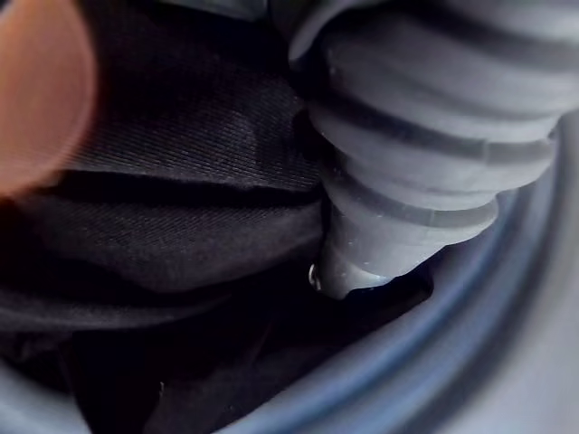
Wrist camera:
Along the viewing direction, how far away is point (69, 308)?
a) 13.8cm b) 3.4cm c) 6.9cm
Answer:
c) 6.9cm
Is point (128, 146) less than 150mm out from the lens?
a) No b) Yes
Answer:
b) Yes
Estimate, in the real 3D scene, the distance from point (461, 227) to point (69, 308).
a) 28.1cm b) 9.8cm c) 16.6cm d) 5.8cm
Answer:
b) 9.8cm
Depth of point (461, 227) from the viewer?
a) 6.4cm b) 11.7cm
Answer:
a) 6.4cm
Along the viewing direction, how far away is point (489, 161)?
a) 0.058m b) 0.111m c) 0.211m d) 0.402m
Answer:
a) 0.058m
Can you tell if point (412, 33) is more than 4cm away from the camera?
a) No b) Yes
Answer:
b) Yes
